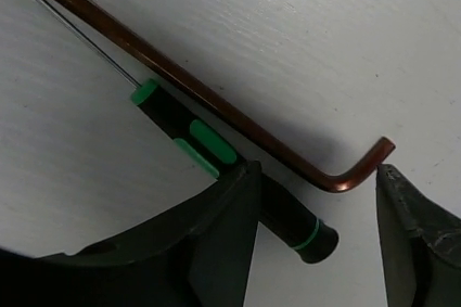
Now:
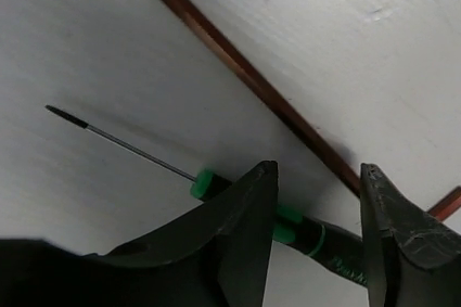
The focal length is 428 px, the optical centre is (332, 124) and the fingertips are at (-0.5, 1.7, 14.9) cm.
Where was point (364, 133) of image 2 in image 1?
[271, 90]
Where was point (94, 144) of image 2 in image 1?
out of view
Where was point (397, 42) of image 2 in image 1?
out of view
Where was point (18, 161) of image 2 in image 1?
out of view
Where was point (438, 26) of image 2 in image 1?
out of view
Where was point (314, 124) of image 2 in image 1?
[214, 85]
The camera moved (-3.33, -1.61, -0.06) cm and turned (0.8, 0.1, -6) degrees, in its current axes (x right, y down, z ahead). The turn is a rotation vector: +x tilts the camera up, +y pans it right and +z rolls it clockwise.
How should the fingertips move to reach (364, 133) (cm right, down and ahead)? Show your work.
In image 1: (271, 90)
Lens distortion: small
Corrected for the turn = (271, 90) rotated by (-0.8, -0.1, 6) degrees = (274, 90)
Shift in x = 274 - 364 = -90 px
Pixels from centre = 274 - 332 = -58 px
Depth = (focal length * move right - pixels from centre * move ahead) / shift = (428 * (-3.33) - (-58) * (-0.06)) / (-90) = (-1425.24 - 3.48) / (-90) = -1428.72 / (-90) = 15.9 cm
Right of the camera = (x - centre x) * depth / focal length = (364 - 332) * 15.9 / 428 = 1.2 cm
Down from the camera = (y - centre y) * depth / focal length = (133 - 124) * 15.9 / 428 = 0.3 cm
Offset = (right, down, depth) - fingertips = (1.2, 0.3, 15.9) - (-0.5, 1.7, 14.9) = (1.7, -1.4, 1.0) cm
If I closed now, would that point be between the fingertips? no
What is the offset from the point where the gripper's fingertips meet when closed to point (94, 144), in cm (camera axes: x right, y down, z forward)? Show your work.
In image 1: out of view, so can't triangulate
Depth by eye: about 13.6 cm
Right of the camera = (x - centre x) * depth / focal length = (94 - 332) * 13.6 / 428 = -7.6 cm
Down from the camera = (y - centre y) * depth / focal length = (144 - 124) * 13.6 / 428 = 0.6 cm
Offset = (right, down, depth) - fingertips = (-7.6, 0.6, 13.6) - (-0.5, 1.7, 14.9) = (-7.1, -1.1, -1.3) cm
If I closed now, would that point be between the fingertips? no
